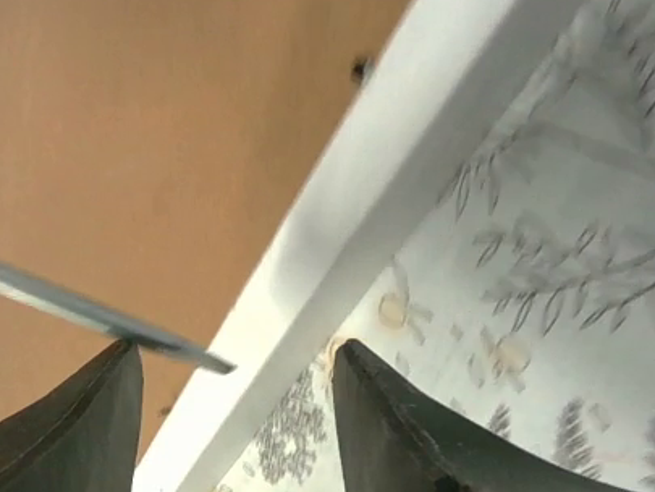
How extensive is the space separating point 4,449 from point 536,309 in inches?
4.57

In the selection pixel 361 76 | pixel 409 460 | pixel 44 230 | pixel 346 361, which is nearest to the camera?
pixel 409 460

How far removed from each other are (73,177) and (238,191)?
0.093m

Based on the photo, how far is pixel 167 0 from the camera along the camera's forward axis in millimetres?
195

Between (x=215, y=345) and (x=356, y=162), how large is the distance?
7.6 centimetres

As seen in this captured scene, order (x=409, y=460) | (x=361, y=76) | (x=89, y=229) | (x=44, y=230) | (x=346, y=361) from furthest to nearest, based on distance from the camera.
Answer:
(x=44, y=230) > (x=89, y=229) > (x=361, y=76) > (x=346, y=361) > (x=409, y=460)

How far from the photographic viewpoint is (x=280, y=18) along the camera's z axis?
168 mm

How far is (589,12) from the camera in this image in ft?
0.471

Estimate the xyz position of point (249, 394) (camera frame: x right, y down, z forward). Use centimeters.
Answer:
(-2.3, 4.3, 20.2)

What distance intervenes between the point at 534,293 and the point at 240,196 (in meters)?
0.078

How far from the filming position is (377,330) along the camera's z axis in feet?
0.627

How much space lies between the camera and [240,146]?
18.4 centimetres

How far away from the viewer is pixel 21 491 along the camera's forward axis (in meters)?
0.069

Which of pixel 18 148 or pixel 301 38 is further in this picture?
pixel 18 148

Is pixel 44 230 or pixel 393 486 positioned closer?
pixel 393 486

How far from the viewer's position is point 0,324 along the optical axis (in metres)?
0.322

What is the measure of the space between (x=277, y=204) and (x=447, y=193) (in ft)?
0.136

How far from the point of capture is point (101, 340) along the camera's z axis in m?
0.255

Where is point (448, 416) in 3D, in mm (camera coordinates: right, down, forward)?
(17, 24, 101)

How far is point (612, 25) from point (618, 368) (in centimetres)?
6.8

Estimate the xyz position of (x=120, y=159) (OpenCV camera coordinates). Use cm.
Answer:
(-6.8, -2.8, 22.5)

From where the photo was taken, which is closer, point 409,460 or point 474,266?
point 409,460

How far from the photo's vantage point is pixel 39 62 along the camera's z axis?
0.833 feet
